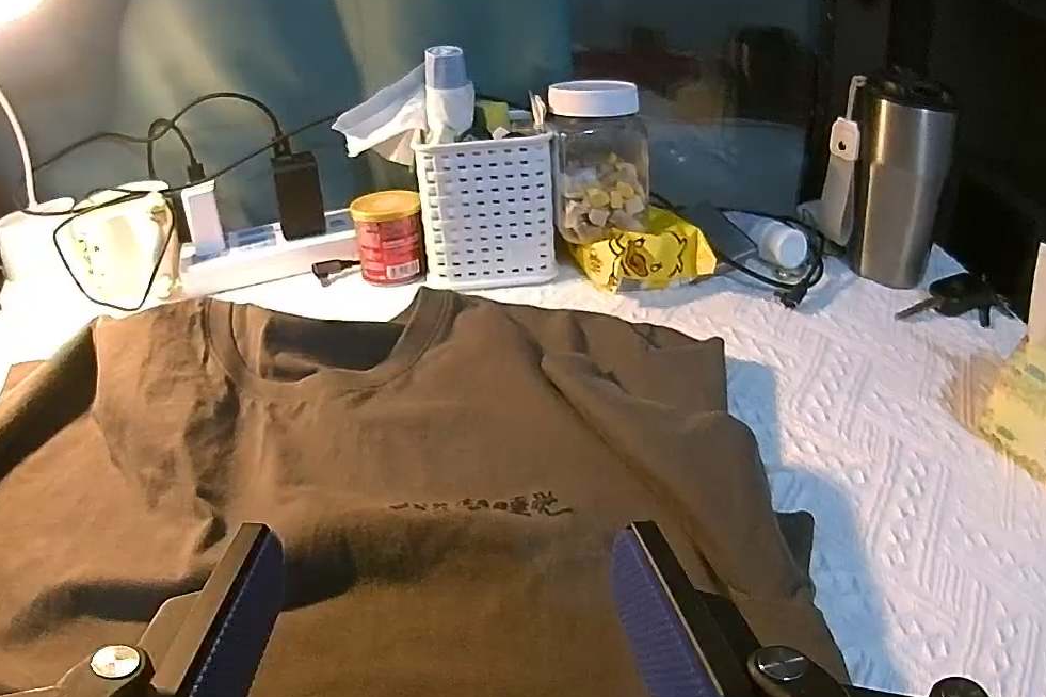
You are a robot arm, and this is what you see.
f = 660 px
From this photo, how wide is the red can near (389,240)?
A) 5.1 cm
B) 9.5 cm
A
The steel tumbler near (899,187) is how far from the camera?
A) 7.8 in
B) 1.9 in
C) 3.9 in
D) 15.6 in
D
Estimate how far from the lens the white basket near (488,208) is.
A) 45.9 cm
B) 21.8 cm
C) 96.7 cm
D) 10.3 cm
A
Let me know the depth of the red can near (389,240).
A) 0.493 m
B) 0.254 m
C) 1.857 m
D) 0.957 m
A
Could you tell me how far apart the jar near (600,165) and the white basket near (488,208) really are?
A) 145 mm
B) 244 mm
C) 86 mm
C
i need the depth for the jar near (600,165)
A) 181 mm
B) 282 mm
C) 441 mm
C
